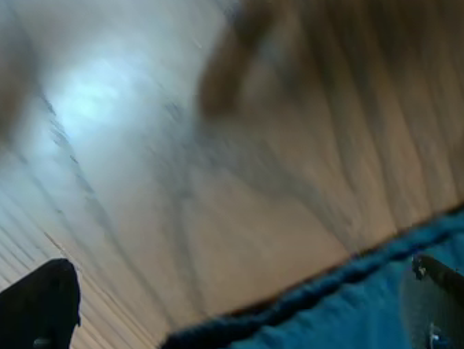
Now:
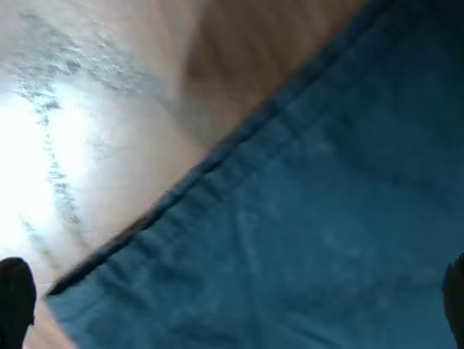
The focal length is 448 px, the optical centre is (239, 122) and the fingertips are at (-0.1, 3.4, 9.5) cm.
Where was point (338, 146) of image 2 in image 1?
out of view
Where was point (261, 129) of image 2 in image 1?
[421, 251]
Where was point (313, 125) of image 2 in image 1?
out of view
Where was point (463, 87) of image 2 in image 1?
out of view
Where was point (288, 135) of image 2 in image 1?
[453, 263]
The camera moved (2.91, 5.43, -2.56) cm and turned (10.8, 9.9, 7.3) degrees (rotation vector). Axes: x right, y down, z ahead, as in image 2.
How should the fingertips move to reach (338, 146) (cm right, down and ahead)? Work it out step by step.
Same point in image 1: out of view, so can't triangulate
Estimated depth ≈ 15.9 cm
Right of the camera = (x - centre x) · depth / focal length = (338 - 239) · 15.9 / 448 = 3.5 cm
Down from the camera = (y - centre y) · depth / focal length = (146 - 122) · 15.9 / 448 = 0.9 cm
Offset = (right, down, depth) - fingertips = (3.5, 0.9, 15.9) - (-0.1, 3.4, 9.5) = (3.6, -2.5, 6.4) cm
Between the fingers? no
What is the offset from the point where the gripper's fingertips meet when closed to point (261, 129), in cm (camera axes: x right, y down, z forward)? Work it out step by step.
Same point in image 1: (421, 251)
Lens distortion: small
Without the rotation = (421, 251) rotated by (-10.8, -9.9, -7.3) degrees = (365, 318)
Parallax in y = 318 - 129 = 189 px
Pixels from centre = 318 - 122 = 196 px
Depth = (focal length · move down - pixels from centre · move ahead) / parallax = (448 · 5.43 - 196 · (-2.56)) / 189 = (2432.64 - (-501.76)) / 189 = 2934.4 / 189 = 15.5 cm
Right of the camera = (x - centre x) · depth / focal length = (261 - 239) · 15.5 / 448 = 0.8 cm
Down from the camera = (y - centre y) · depth / focal length = (129 - 122) · 15.5 / 448 = 0.2 cm
Offset = (right, down, depth) - fingertips = (0.8, 0.2, 15.5) - (-0.1, 3.4, 9.5) = (0.9, -3.2, 6.0) cm
Between the fingers? no
